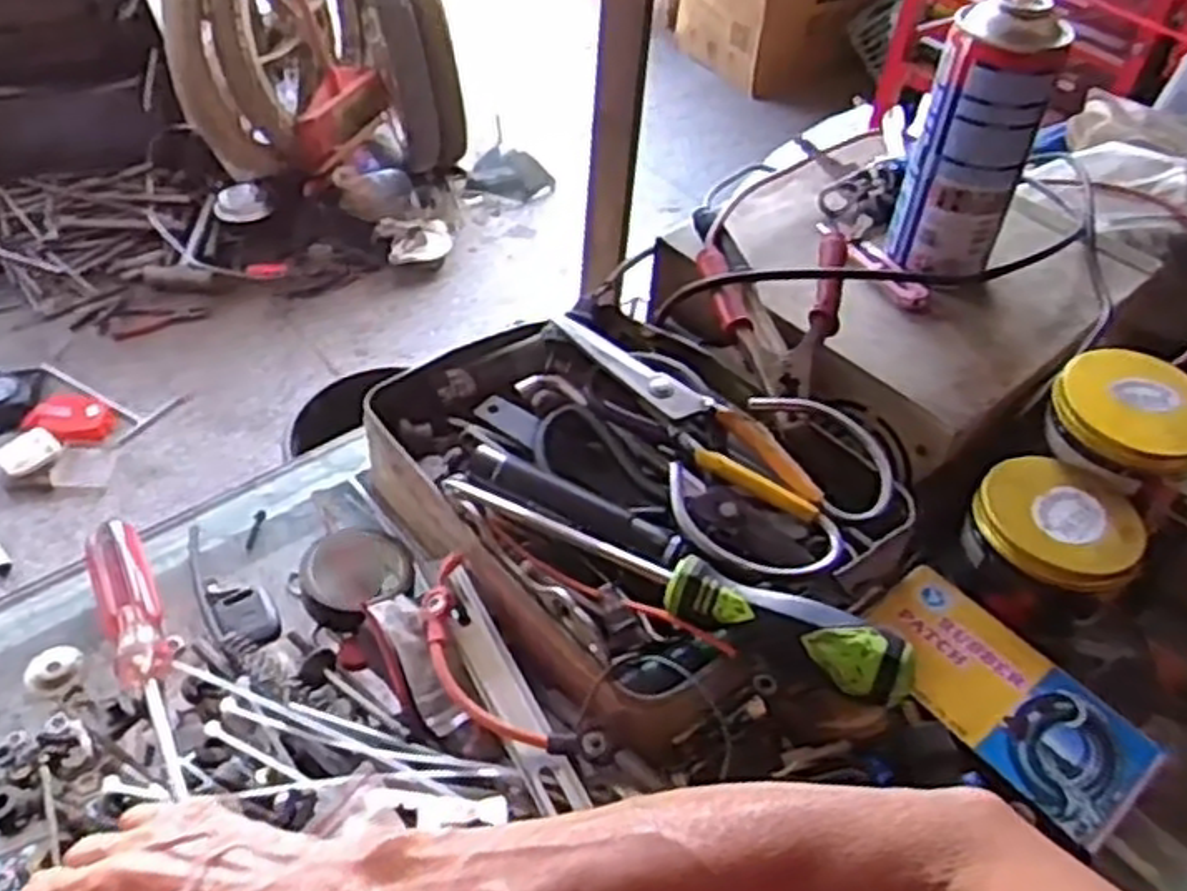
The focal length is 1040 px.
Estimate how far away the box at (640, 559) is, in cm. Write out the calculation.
Endpoints: (370, 467), (909, 655)
Physical size ≈ 29.7 cm
Size in pixels = √((909 − 370)² + (655 − 467)²) = 571 px
Depth = focal length × physical size ÷ size in pixels = 1040 × 29.7 ÷ 571 = 54.1 cm
